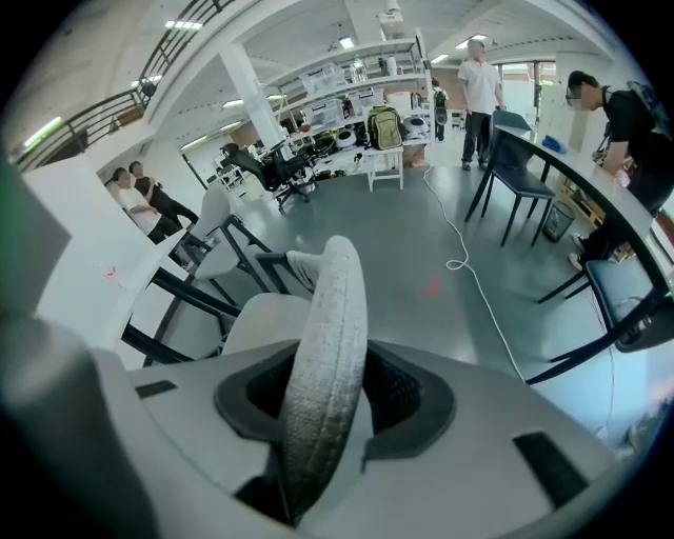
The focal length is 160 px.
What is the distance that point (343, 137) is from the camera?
74.36 inches

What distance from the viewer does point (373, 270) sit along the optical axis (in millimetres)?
1060

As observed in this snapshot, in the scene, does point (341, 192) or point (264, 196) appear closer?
point (341, 192)

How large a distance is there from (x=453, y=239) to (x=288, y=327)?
3.989ft

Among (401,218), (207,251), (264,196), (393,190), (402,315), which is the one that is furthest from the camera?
(264,196)

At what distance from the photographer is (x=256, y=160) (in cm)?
179.2

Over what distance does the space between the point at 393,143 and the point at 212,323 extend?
2.381 m

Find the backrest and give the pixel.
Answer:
(326, 337)

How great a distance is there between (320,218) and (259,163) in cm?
124.2

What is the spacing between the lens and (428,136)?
1532 mm

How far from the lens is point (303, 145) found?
2.123 metres

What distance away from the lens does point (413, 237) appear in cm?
113.0

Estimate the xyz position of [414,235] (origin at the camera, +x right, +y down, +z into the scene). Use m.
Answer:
(0.605, -0.245, 1.138)

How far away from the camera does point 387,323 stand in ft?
2.702

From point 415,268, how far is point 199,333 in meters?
1.893

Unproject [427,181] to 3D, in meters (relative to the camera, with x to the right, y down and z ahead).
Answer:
(1.048, -0.983, 1.551)

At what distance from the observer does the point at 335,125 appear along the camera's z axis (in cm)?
160.4

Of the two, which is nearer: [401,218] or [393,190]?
[401,218]
